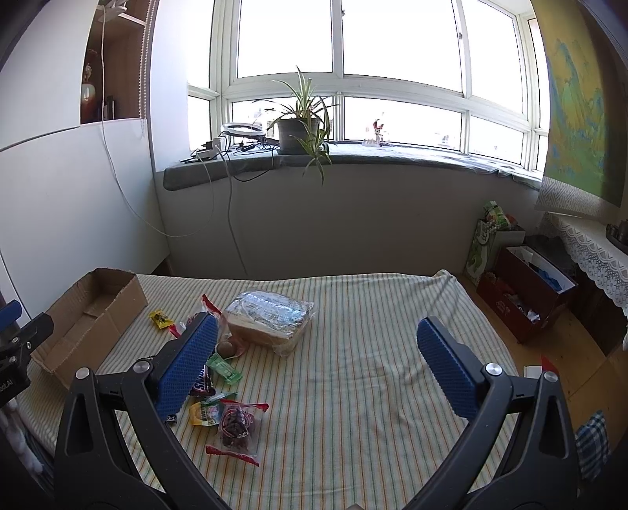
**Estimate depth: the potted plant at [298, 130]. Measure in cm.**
66.7cm

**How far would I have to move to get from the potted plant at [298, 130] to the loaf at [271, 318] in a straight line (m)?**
0.574m

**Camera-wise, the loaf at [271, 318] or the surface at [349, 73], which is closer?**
the loaf at [271, 318]

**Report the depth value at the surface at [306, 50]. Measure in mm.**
1102mm

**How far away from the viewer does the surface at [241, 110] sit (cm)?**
128.1cm

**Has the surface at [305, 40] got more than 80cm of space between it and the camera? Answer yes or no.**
yes

